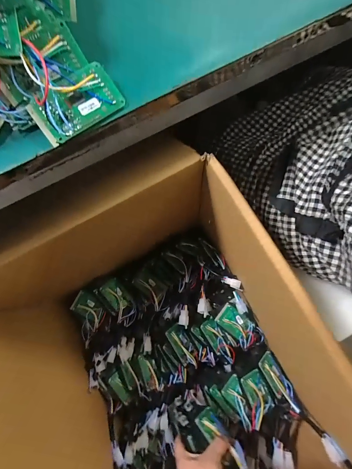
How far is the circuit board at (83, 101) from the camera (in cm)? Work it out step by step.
Endpoints: (38, 128), (112, 80)
Actual size ≈ 8.1 cm
Size in pixels = √((112 - 38)² + (128 - 80)²) = 88 px
Focal length ≈ 240 px
Distance from the camera = focal length · actual size / size in pixels = 240 · 8.1 / 88 = 22.1 cm
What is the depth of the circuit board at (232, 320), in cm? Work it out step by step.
Endpoints: (221, 309), (248, 334)
Actual size ≈ 8.3 cm
Size in pixels = √((248 - 221)² + (334 - 309)²) = 37 px
Distance from the camera = focal length · actual size / size in pixels = 240 · 8.3 / 37 = 53.8 cm
